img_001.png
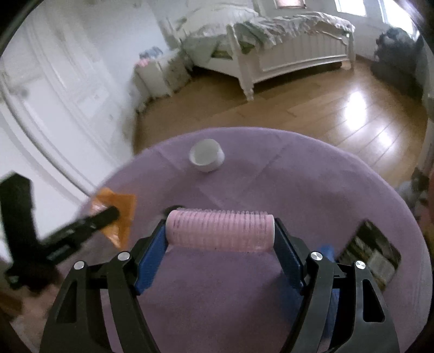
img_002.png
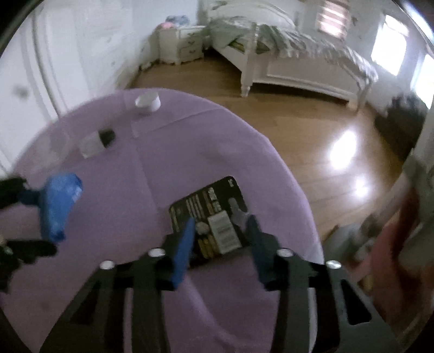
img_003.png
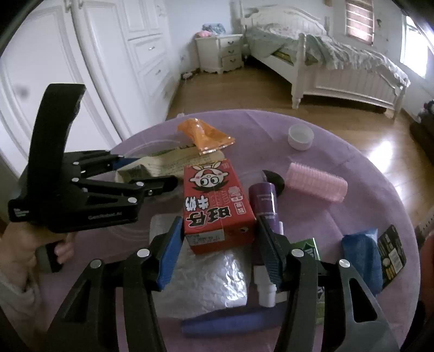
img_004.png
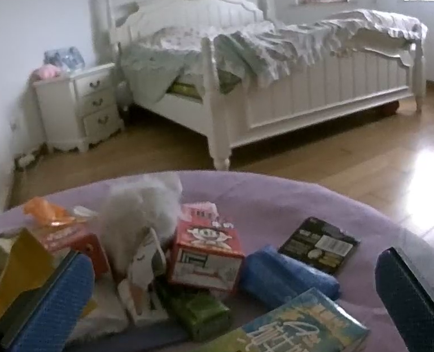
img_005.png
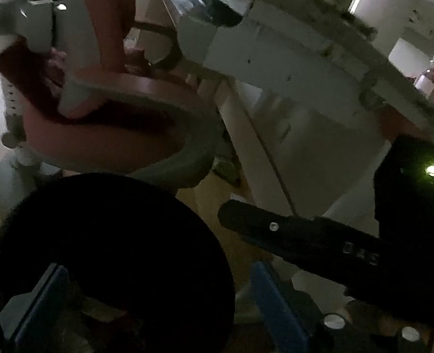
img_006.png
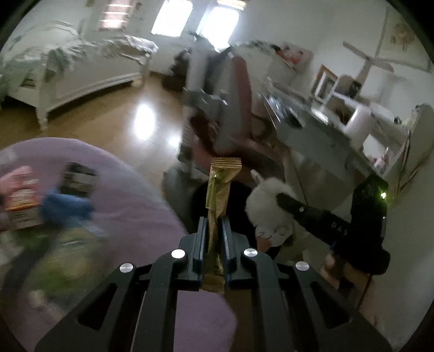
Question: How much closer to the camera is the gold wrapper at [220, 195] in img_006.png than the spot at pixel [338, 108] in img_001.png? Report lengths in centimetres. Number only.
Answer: 85

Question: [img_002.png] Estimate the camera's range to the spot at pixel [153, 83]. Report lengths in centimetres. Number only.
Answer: 151

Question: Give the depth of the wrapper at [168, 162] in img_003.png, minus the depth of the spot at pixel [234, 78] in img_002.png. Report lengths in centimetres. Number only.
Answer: -142

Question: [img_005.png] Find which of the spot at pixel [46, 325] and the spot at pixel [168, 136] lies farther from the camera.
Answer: spot at pixel [168, 136]

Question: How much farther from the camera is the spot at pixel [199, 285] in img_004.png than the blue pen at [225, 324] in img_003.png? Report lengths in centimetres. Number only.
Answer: 14

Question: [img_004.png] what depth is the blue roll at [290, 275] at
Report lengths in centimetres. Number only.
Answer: 24

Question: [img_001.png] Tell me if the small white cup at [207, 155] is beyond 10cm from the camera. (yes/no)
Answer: yes

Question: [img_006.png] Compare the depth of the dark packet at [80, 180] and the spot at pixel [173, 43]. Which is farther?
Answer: spot at pixel [173, 43]

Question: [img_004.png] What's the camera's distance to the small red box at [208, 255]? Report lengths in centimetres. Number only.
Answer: 24

